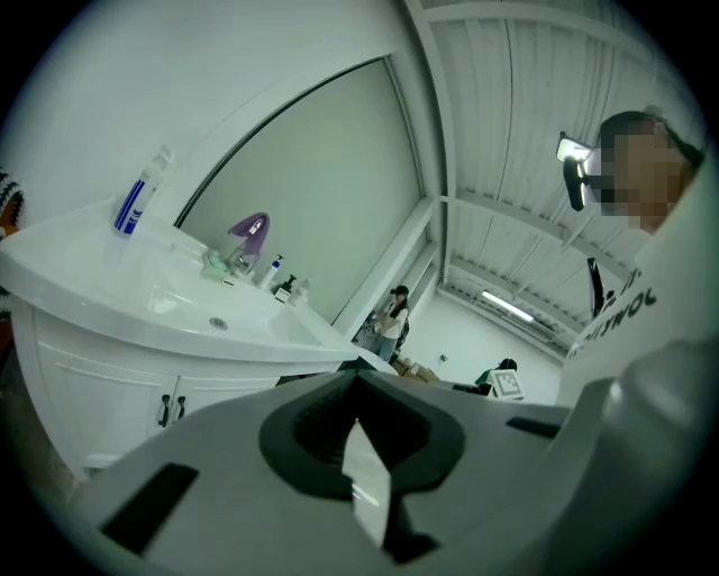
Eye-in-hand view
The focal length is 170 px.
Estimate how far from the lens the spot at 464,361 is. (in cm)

The spot at 464,361 sits about 344.1 cm away.

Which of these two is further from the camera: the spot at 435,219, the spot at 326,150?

The farther one is the spot at 435,219.

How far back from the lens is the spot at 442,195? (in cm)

The camera is 189.1 cm from the spot at 442,195.

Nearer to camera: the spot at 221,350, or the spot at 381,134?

The spot at 221,350 sits closer.

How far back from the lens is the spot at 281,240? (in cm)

93.4 cm or so.

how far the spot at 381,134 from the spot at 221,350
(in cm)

Approximately 157.7 cm.

